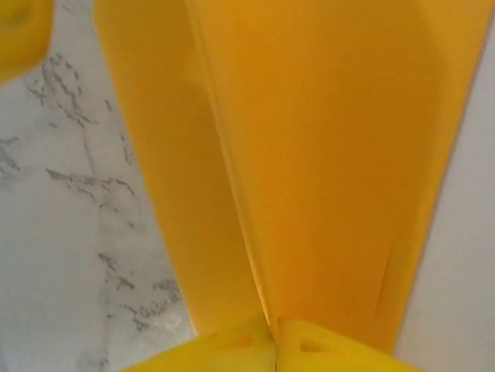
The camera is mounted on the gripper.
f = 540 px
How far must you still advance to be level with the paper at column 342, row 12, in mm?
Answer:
40 mm
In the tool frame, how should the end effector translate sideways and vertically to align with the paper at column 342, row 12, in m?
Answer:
0.013 m right and 0.050 m up
